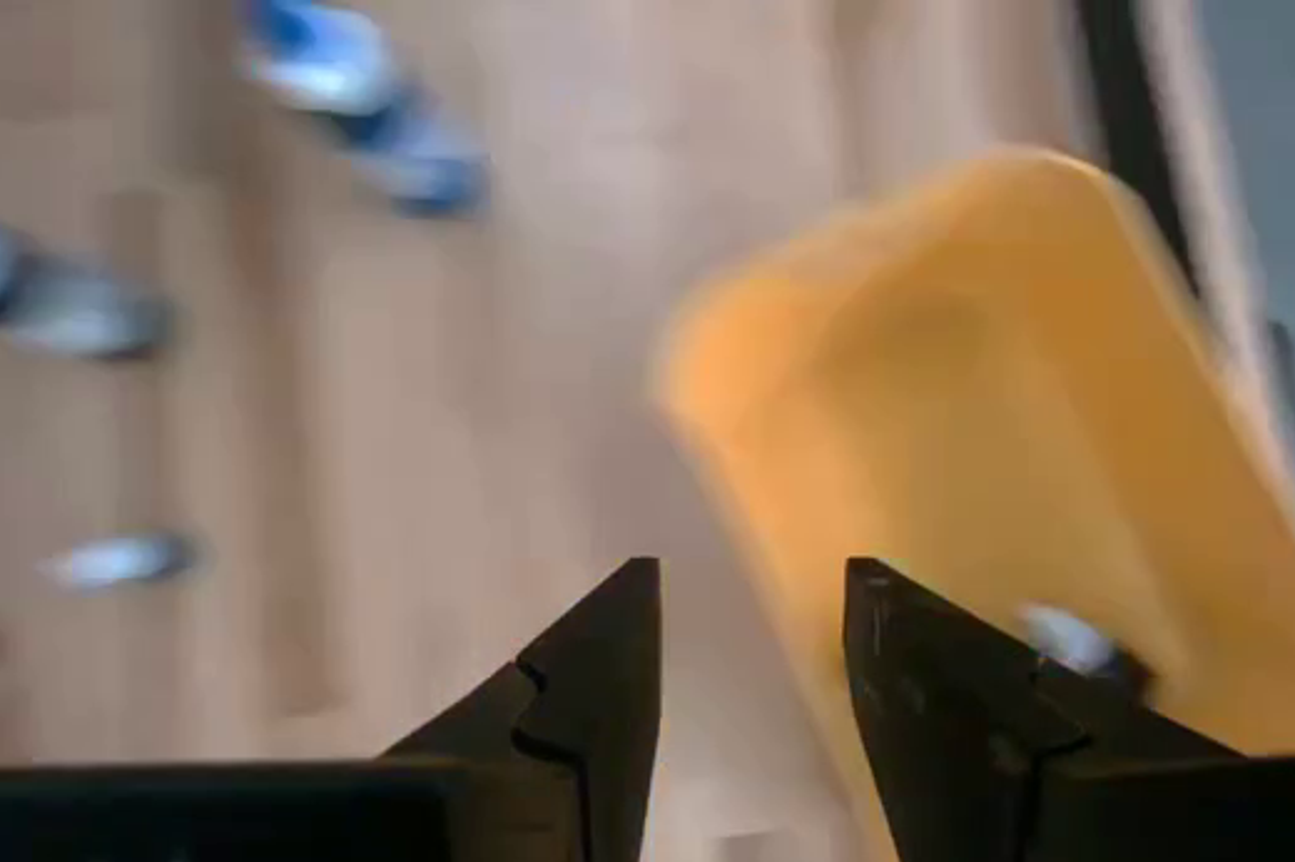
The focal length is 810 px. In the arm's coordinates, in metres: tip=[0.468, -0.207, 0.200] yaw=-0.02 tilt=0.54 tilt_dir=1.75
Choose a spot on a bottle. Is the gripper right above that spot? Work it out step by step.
Bottle: pixel (317, 58)
Where the gripper would land: (770, 587)
Gap right in the picture ≈ -0.131 m
Gap up in the picture ≈ 0.152 m
Picture right, in the arm's axes = (cos(yaw), sin(yaw)) = (cos(-0.02), sin(-0.02)) = (1.000, -0.020)
Picture up, in the arm's axes = (-sin(yaw), cos(yaw)) = (0.020, 1.000)
Move = gap right · picture right + gap up · picture up = -0.131 · (1.000, -0.020) + 0.152 · (0.020, 1.000) = (-0.128, 0.155) m
Target = tip + move = (0.468, -0.207) + (-0.128, 0.155) = (0.340, -0.052) m
Distance to move = √((-0.128)² + 0.155²) = 0.201 m
Lined up (within 0.02 m)? 0.201 ≥ 0.02, so no
